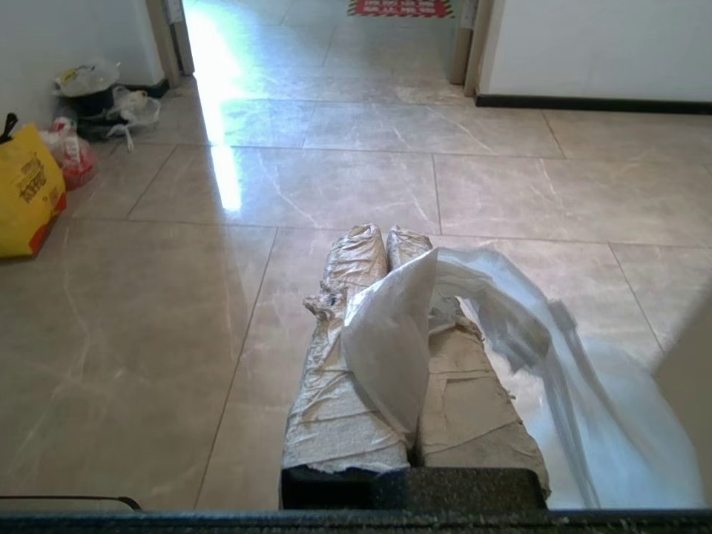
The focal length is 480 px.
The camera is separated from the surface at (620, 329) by 39.1 in.
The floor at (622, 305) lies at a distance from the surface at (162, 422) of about 37.5 in.
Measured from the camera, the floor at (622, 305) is 41.2 in away.
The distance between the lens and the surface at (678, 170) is 57.9 in.
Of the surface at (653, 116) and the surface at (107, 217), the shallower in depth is the surface at (107, 217).
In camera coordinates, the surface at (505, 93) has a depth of 69.1 in.
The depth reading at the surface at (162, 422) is 32.0 in.
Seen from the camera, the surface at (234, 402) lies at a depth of 33.3 in.
